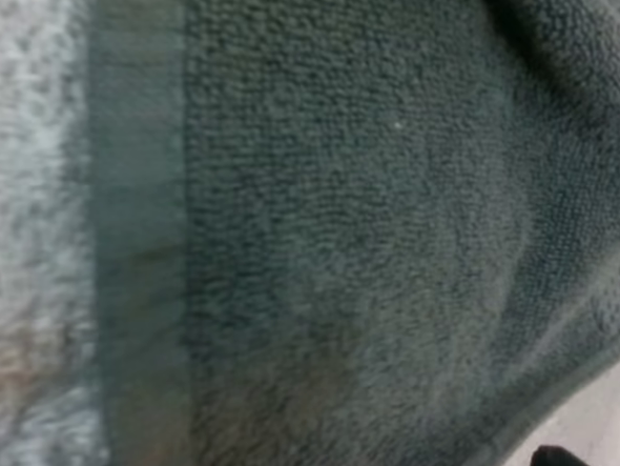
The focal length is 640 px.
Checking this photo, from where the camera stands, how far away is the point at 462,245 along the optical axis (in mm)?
144

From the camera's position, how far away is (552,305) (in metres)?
0.182

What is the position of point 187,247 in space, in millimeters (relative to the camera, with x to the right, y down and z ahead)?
(-18, 2, 93)

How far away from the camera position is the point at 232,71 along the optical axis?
0.309 ft

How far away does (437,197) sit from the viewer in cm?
13.3

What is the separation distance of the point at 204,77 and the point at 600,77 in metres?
0.115

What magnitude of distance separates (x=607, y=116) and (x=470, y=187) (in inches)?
2.28

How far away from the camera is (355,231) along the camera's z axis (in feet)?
0.384

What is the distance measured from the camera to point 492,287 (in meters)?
0.159

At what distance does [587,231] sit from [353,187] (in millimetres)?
101

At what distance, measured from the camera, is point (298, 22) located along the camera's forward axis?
0.100 meters

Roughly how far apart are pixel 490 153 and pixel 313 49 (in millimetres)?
60

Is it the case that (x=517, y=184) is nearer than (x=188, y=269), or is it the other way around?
(x=188, y=269)

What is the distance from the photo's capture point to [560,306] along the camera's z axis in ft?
0.606

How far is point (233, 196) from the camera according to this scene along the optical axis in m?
0.098

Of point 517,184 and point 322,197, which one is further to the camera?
point 517,184

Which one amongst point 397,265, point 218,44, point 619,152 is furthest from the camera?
point 619,152

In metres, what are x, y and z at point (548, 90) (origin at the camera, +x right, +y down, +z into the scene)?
(0.059, -0.035, 0.161)

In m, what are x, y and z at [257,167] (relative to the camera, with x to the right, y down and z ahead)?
(-0.008, -0.010, 0.100)

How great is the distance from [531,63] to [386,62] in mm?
55

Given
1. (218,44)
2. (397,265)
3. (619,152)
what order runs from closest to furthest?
(218,44)
(397,265)
(619,152)

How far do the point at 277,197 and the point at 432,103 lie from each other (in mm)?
43

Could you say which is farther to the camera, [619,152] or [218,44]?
[619,152]
